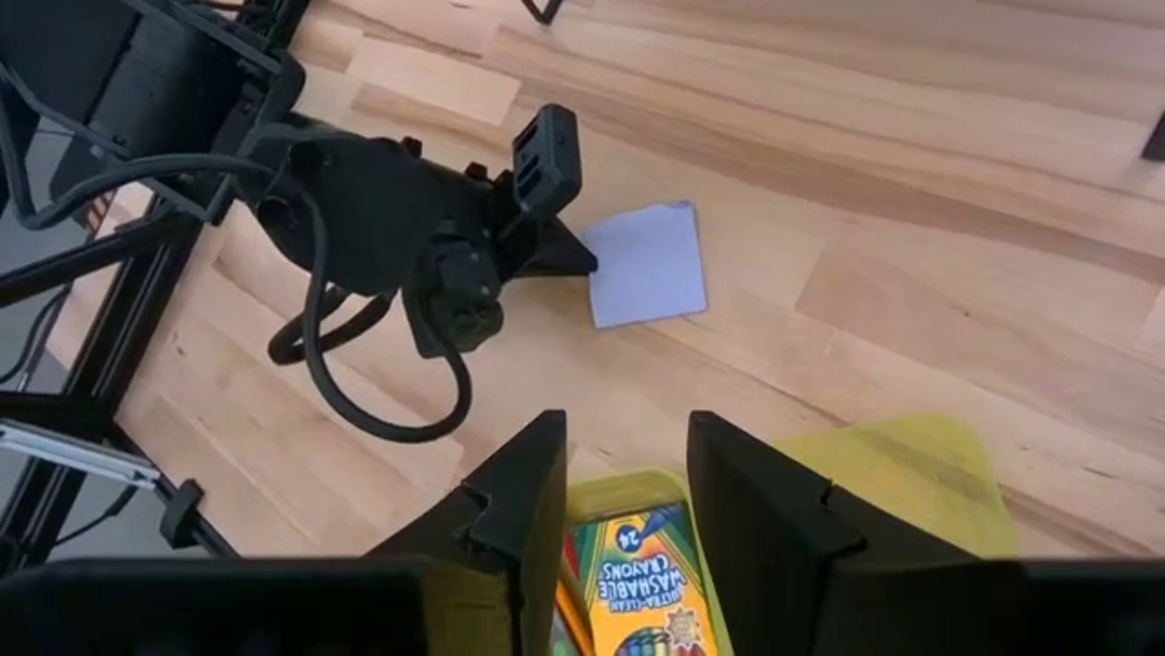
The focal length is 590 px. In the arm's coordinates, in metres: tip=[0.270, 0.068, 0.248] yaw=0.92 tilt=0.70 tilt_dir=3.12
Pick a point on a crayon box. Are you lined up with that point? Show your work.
Crayon box: pixel (636, 587)
Going straight down, the gripper lands at: (802, 443)
Error right in the image: about -0.090 m
Error up in the image: about -0.080 m
Image right, in the arm's axes = (cos(yaw), sin(yaw)) = (cos(0.92), sin(0.92)) = (0.606, 0.796)
Image up, in the arm's axes = (-sin(yaw), cos(yaw)) = (-0.796, 0.606)
Move = error right * image right + error up * image up = -0.090 * (0.606, 0.796) + (-0.080) * (-0.796, 0.606) = (0.009, -0.120) m
New position = tip + move = (0.270, 0.068) + (0.009, -0.120) = (0.279, -0.052) m
Length of the move = sqrt(0.009^2 + (-0.120)^2) = 0.120 m
Lined up (within 0.02 m)? 0.120 >= 0.02, so no
